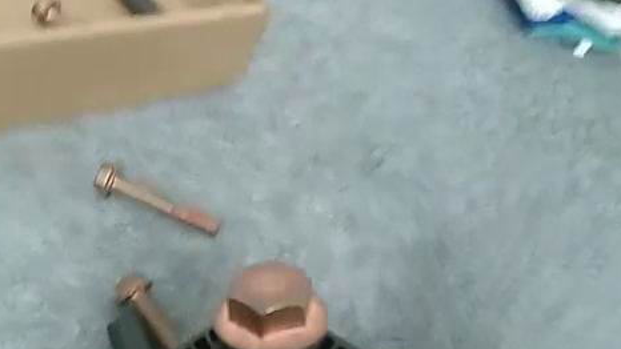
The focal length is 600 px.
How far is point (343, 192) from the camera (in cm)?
41.4
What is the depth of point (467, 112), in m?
0.512
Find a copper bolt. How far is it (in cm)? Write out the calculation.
Location: (109, 181)
Endpoints: (98, 174), (213, 235)
Apparent size = sqrt((213 - 98)^2 + (235 - 174)^2) = 130 px
Physical size ≈ 7.3 cm
Distance from the camera = focal length * physical size / apparent size = 600 * 7.3 / 130 = 33.7 cm
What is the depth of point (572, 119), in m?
0.572
